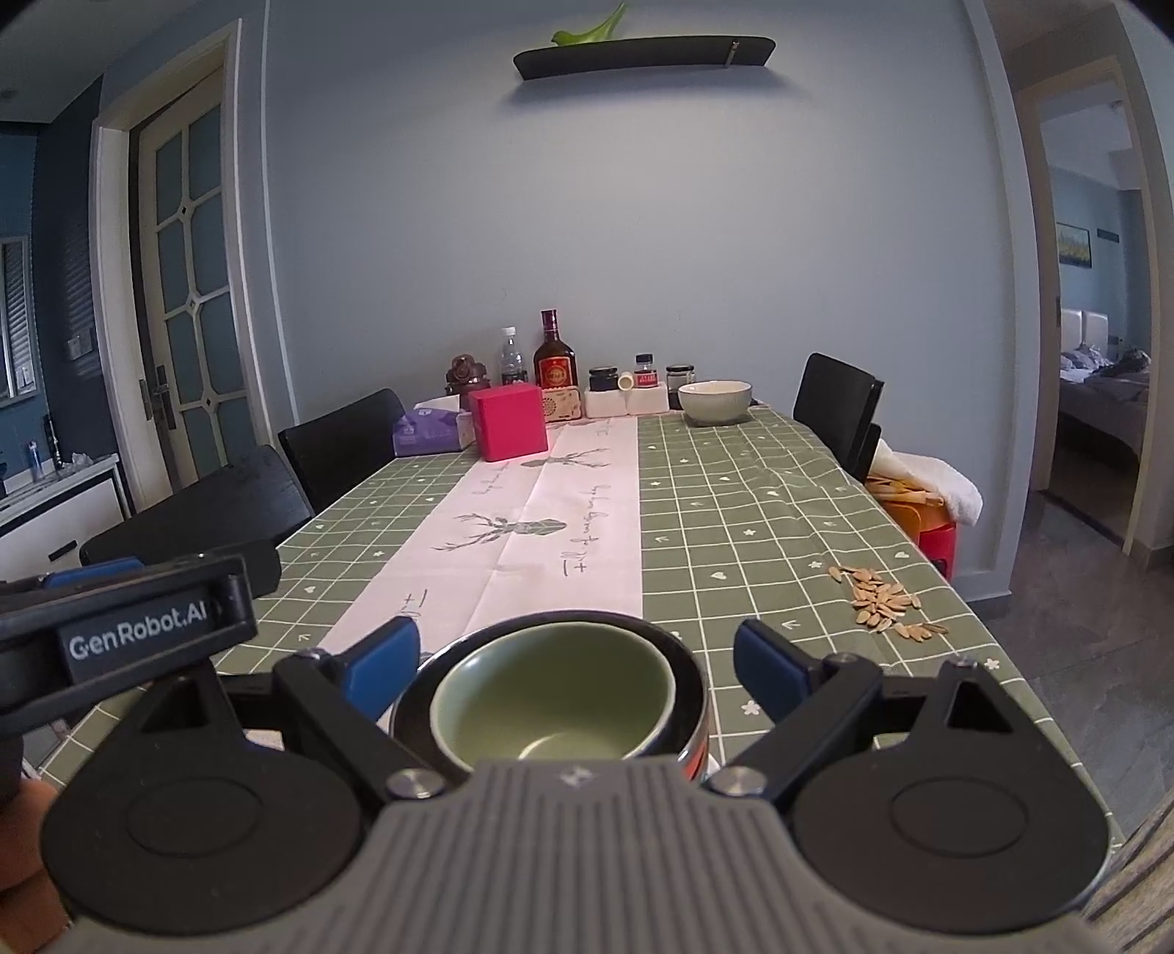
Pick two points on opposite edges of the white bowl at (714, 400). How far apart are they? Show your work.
Actual size ≈ 14.0 cm
Edge pixels: (680, 404), (751, 401)
Size in pixels = √((751 − 680)² + (404 − 401)²) = 71 px
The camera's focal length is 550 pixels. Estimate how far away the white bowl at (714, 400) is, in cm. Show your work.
Depth = focal length × actual size / size in pixels = 550 × 14.0 / 71 = 108.5 cm
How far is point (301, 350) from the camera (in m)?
1.360
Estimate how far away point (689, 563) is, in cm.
54.6
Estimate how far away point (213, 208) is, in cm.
135.4
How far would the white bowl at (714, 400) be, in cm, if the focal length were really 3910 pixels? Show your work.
Depth = focal length × actual size / size in pixels = 3910 × 14.0 / 71 = 771.0 cm
